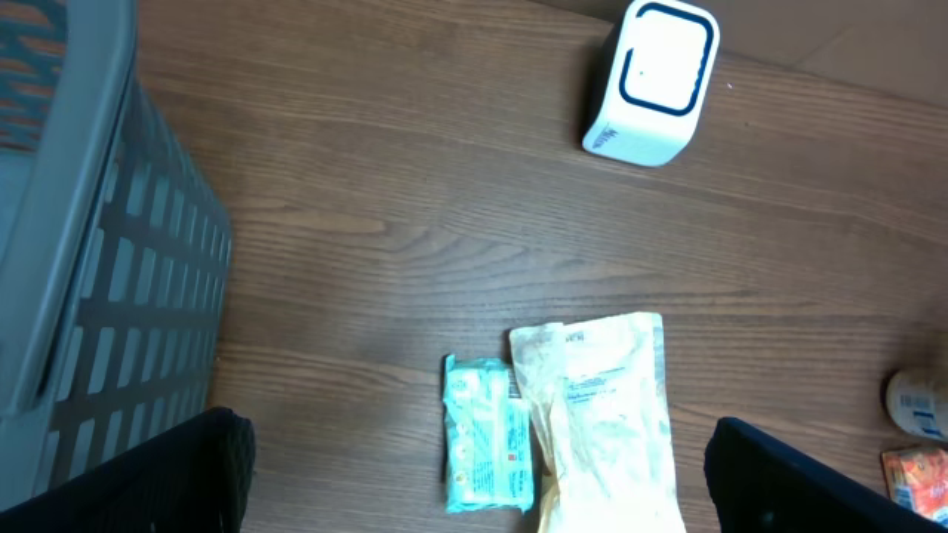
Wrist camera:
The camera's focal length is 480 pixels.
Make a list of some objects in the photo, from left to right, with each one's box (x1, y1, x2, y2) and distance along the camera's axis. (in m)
- gray plastic basket: [0, 0, 231, 509], 0.185 m
- small light blue packet: [443, 354, 535, 512], 0.399 m
- white plastic packet: [511, 312, 684, 533], 0.416 m
- white box: [582, 0, 720, 166], 0.416 m

